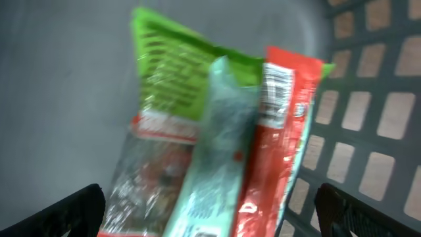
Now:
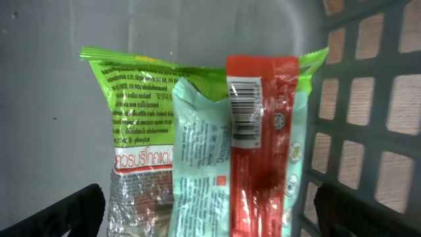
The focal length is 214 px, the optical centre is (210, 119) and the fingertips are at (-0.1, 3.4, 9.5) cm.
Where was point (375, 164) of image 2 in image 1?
[362, 164]
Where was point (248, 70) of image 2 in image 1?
[286, 62]
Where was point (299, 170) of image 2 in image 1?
[298, 161]
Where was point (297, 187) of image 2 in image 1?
[294, 175]
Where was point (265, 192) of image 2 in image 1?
[276, 171]
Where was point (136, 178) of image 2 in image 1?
[153, 144]
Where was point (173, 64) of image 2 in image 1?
[214, 43]
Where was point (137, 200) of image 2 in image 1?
[149, 166]
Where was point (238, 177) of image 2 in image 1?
[257, 153]
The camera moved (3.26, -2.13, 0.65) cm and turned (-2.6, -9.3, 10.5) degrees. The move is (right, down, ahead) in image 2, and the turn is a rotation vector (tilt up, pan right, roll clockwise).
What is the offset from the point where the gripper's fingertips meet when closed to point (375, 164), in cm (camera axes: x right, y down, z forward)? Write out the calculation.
In image 1: (362, 164)
Lens distortion: small
Without the rotation = (362, 164) rotated by (2.6, 9.3, -10.5) degrees = (426, 124)
Disparity in x = 426 - 375 = 51 px
Pixels from centre = 426 - 210 = 216 px
Depth = (focal length × move right - pixels from centre × move ahead) / disparity = (214 × 3.26 - 216 × 0.65) / 51 = (697.64 - 140.4) / 51 = 557.24 / 51 = 10.9 cm
Right of the camera = (x - centre x) × depth / focal length = (375 - 210) × 10.9 / 214 = 8.4 cm
Down from the camera = (y - centre y) × depth / focal length = (164 - 119) × 10.9 / 214 = 2.3 cm
From the fingertips = (right, down, depth) - fingertips = (8.4, 2.3, 10.9) - (-0.1, 3.4, 9.5) = (8.5, -1.1, 1.4) cm
Between the fingers? no
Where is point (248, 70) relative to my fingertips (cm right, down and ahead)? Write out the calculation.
In image 1: (286, 62)
Lens distortion: small
Without the rotation = (286, 62) rotated by (2.6, 9.3, -10.5) degrees = (315, 30)
Disparity in x = 315 - 248 = 67 px
Pixels from centre = 315 - 210 = 105 px
Depth = (focal length × move right - pixels from centre × move ahead) / disparity = (214 × 3.26 - 105 × 0.65) / 67 = (697.64 - 68.25) / 67 = 629.39 / 67 = 9.4 cm
Right of the camera = (x - centre x) × depth / focal length = (248 - 210) × 9.4 / 214 = 1.7 cm
Down from the camera = (y - centre y) × depth / focal length = (70 - 119) × 9.4 / 214 = -2.2 cm
From the fingertips = (right, down, depth) - fingertips = (1.7, -2.2, 9.4) - (-0.1, 3.4, 9.5) = (1.8, -5.6, -0.1) cm
Between the fingers? no
